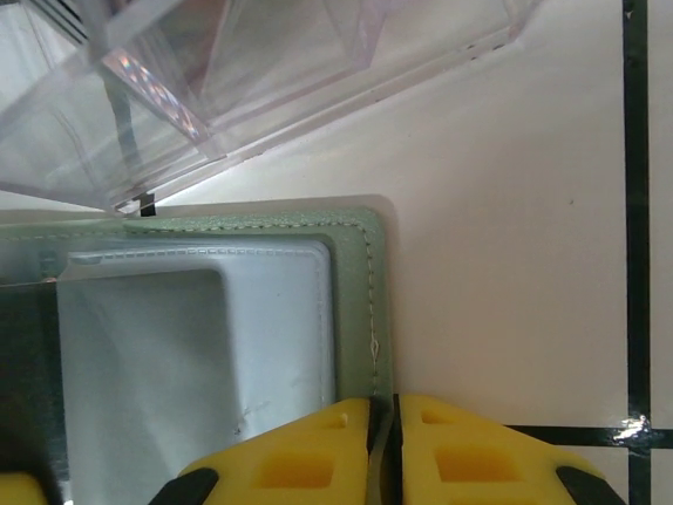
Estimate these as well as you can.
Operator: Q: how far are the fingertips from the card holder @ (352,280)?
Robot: Roughly 2.9 cm.
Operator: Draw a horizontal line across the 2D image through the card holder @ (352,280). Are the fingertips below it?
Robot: Yes.
